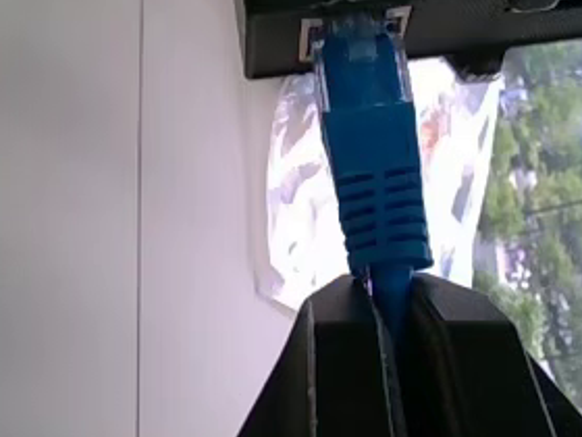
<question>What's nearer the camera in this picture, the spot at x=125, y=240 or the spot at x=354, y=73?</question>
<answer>the spot at x=354, y=73</answer>
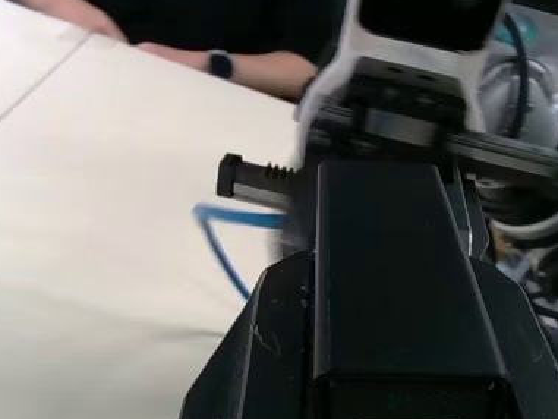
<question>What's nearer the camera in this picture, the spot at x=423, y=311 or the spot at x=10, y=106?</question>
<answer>the spot at x=423, y=311</answer>
